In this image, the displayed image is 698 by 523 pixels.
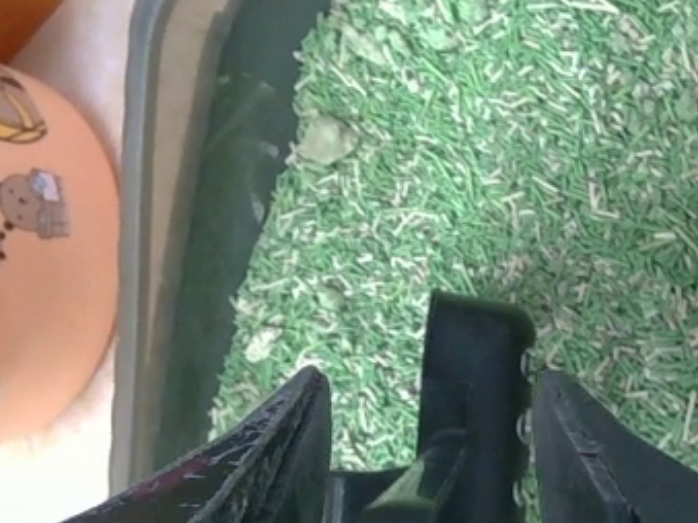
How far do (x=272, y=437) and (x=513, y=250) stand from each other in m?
0.182

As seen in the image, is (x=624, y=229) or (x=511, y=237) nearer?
(x=624, y=229)

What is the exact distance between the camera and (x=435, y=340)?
20.0 cm

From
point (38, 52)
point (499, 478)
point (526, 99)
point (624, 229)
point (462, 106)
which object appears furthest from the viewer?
point (38, 52)

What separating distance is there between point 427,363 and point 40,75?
0.381 meters

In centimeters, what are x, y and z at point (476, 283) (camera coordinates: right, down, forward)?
(4.5, 0.8, 28.1)

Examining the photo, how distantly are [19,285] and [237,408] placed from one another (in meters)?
0.122

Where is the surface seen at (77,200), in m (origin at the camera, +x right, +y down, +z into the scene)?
(-0.128, -0.029, 0.405)

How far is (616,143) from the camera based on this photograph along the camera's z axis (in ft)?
0.842

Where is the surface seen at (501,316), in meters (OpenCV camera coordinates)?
(0.039, 0.014, 0.201)

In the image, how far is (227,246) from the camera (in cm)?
32.5

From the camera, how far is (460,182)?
29.9 centimetres

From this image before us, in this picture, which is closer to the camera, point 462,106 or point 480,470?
point 480,470

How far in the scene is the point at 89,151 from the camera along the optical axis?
0.428 meters

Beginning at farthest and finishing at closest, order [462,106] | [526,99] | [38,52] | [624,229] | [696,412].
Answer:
[38,52] > [462,106] > [526,99] > [624,229] > [696,412]

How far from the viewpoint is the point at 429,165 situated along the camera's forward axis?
0.308m

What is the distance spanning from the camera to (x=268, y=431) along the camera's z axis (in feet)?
0.366

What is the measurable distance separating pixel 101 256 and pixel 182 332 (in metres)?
0.124

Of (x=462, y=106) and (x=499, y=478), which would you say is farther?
(x=462, y=106)

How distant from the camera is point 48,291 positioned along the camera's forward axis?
0.389 metres

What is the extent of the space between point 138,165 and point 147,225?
0.020m

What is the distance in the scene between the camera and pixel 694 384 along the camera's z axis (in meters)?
0.223

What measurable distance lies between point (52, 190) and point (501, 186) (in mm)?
220
